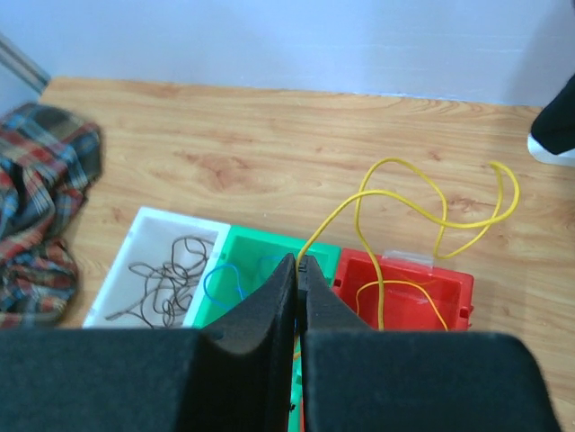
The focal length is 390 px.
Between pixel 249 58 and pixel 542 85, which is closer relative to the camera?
pixel 542 85

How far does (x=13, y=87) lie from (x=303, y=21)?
582 millimetres

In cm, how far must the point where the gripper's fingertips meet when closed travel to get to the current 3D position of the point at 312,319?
6.5

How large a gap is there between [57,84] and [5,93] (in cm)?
8.5

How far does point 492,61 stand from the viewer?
1.367 ft

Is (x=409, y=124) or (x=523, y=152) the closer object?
(x=523, y=152)

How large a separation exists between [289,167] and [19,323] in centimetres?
39.8

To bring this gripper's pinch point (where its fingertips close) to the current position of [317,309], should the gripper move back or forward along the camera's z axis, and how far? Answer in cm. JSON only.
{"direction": "back", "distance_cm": 5.9}

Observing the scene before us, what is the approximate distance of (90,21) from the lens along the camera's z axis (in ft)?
1.897

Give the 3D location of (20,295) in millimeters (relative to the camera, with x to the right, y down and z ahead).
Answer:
(-346, 103, 526)

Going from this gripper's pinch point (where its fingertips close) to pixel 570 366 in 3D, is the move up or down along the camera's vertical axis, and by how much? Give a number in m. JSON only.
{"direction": "down", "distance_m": 0.121}

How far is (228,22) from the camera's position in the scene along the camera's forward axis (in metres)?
0.495

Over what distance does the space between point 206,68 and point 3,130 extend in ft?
1.028

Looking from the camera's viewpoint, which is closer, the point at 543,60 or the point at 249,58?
the point at 543,60

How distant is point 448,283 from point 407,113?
257 mm

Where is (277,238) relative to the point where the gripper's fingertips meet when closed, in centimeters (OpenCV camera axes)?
(-1.5, 0.3, 24.0)

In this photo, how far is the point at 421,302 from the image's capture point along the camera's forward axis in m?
0.395

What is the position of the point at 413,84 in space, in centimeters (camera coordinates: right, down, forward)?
(16.4, -17.0, 48.7)

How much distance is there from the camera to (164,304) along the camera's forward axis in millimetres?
478

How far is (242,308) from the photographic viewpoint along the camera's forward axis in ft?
0.307

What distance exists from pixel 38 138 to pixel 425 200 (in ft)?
1.851

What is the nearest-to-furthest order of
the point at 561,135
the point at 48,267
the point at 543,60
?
the point at 561,135 < the point at 543,60 < the point at 48,267

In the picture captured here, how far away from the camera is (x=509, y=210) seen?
1.341ft

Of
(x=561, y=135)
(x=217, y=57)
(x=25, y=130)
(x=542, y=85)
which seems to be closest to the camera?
(x=561, y=135)

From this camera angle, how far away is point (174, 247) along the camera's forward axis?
0.495 m

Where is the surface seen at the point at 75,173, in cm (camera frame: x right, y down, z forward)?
(-31.1, -6.3, 59.3)

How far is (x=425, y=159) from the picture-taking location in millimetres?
465
